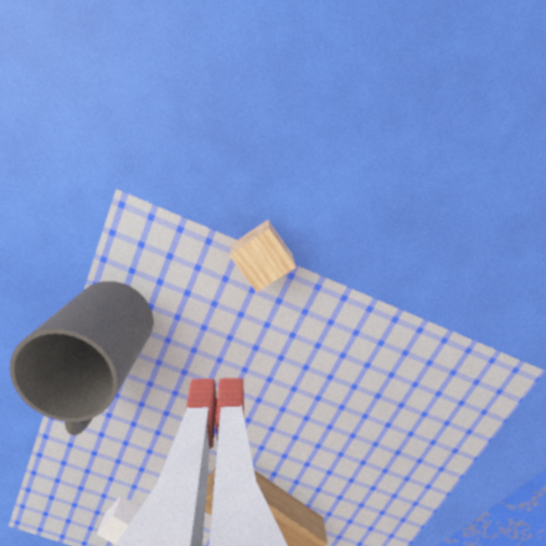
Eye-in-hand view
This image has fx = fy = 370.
the spot at pixel [50, 116] relative to gripper (cm): 14 left / 5 up / 22 forward
the spot at pixel [191, 97] in-plane TCP correction (cm): 3 left / 6 up
the cube at [262, 256] fingertip range (cm): 17
the mug side relative to gripper (left/right): left
